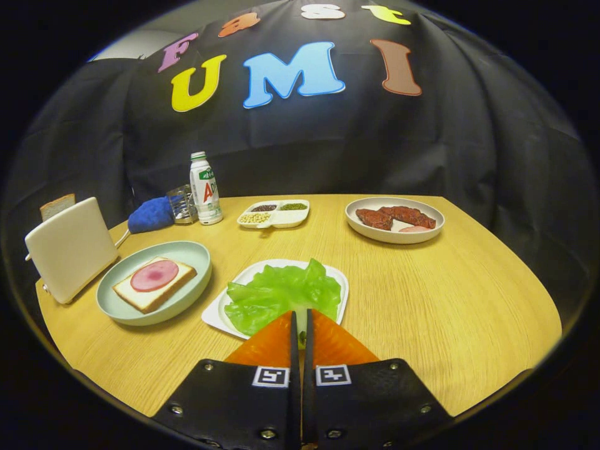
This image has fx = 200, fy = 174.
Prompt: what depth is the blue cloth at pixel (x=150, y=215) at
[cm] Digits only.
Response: 47.5

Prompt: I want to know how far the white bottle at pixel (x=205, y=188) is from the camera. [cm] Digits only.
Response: 46.3

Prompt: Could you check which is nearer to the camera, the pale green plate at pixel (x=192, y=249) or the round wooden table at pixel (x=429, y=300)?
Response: round wooden table

